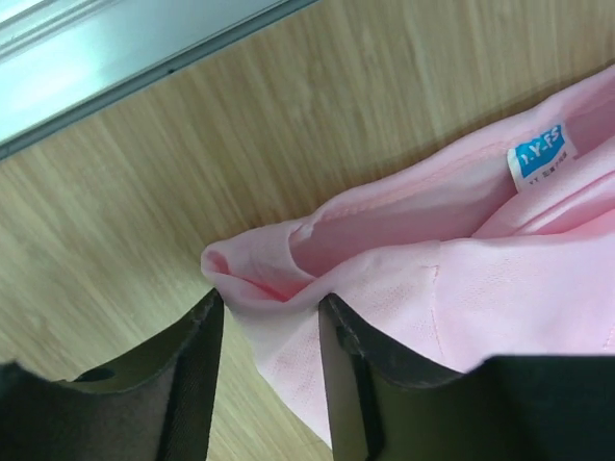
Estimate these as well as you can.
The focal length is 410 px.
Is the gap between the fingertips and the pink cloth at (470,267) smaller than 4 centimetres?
No
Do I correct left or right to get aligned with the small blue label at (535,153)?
Right!
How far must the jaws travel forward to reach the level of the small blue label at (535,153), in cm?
Roughly 4 centimetres.
